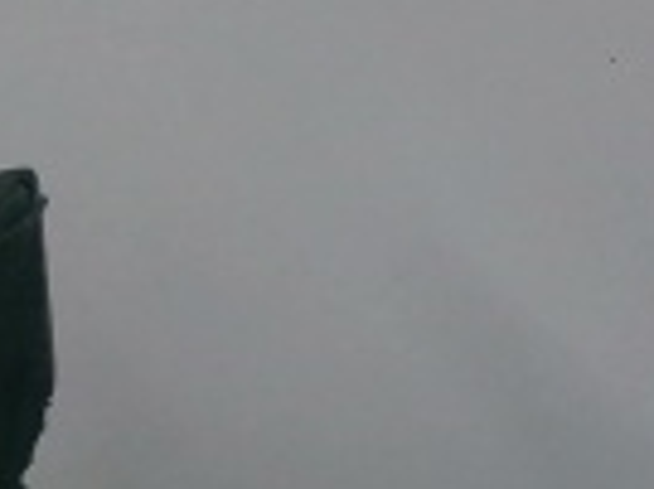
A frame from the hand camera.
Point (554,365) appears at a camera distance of 186 millimeters.
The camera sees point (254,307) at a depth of 178 millimeters.
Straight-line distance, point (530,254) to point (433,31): 61 millimeters.
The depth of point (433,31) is 232 millimeters.
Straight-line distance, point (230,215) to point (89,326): 34 millimeters.
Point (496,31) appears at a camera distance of 237 millimeters.
